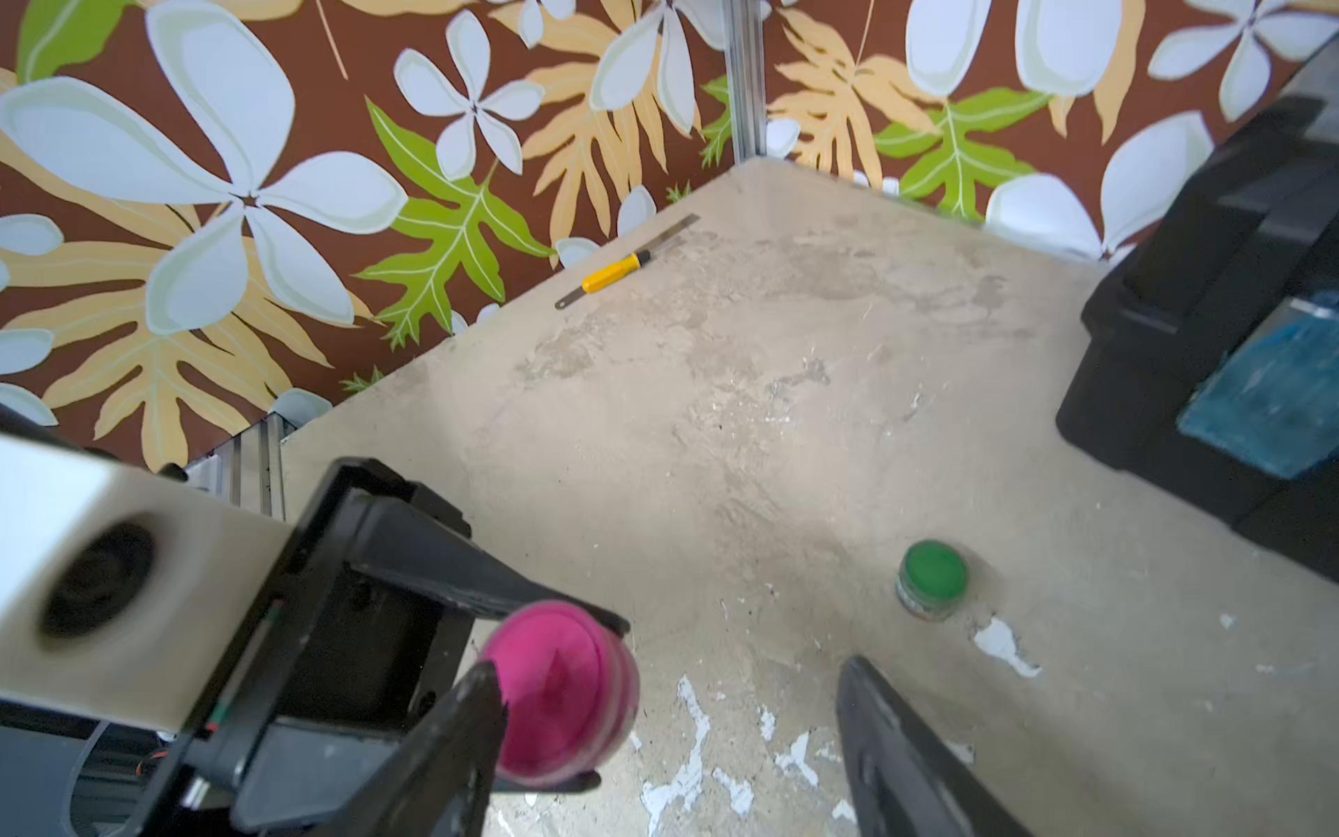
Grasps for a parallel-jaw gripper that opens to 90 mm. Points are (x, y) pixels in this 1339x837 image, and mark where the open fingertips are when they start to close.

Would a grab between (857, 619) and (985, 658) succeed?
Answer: No

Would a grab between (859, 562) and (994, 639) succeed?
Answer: Yes

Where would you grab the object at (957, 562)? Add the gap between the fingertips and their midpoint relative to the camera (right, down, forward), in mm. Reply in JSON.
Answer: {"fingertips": [[881, 564], [974, 618]], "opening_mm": 53, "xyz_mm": [154, 96, 280]}

